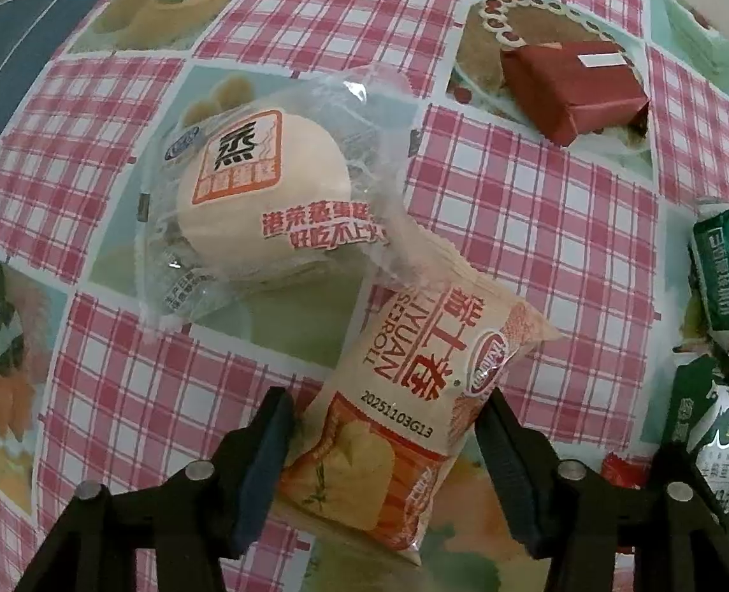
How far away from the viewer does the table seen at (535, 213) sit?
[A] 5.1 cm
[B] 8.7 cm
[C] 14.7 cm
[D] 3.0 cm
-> C
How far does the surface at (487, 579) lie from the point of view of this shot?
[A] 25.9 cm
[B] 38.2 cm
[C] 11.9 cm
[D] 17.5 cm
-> C
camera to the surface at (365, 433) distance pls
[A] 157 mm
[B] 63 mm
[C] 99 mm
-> C
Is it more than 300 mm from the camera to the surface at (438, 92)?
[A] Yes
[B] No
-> B
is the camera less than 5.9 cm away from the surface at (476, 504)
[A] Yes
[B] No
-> B
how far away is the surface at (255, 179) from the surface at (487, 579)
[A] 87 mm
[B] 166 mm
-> B
